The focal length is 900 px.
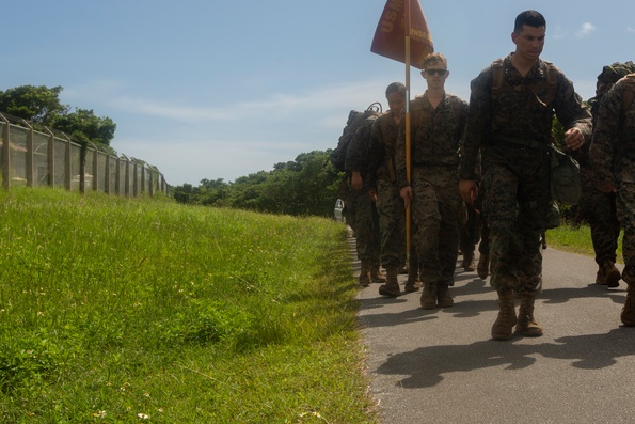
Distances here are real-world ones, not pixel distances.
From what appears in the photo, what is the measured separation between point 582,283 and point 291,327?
4188mm

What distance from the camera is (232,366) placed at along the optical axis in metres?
5.60

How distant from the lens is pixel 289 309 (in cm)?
752

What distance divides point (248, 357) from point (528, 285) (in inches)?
75.3

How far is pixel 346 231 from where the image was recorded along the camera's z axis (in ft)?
86.8

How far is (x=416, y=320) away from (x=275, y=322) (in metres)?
1.13

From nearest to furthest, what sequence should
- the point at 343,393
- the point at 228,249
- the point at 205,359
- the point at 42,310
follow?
the point at 343,393 < the point at 205,359 < the point at 42,310 < the point at 228,249

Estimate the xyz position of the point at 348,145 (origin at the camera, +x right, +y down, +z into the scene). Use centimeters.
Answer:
(35, -75, 1016)

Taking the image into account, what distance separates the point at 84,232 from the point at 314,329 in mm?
5870

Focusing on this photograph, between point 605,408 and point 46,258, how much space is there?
6894mm

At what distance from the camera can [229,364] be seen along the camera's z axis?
18.6 feet

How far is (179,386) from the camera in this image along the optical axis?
5.05 metres

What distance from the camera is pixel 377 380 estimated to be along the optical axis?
15.9ft

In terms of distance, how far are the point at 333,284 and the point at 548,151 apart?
4.53m

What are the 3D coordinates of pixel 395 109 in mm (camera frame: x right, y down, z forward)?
(820, -1077, 9401)

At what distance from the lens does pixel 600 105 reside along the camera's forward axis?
20.6ft

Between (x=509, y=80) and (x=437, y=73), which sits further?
(x=437, y=73)

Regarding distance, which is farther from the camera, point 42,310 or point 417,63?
point 417,63

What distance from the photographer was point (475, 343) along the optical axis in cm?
580

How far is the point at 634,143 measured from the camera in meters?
6.22

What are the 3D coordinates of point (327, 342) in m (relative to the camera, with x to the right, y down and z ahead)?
(0.07, 0.87, 6.07)

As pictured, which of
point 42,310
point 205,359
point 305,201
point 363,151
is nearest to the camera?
point 205,359

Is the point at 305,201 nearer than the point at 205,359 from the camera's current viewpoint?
No
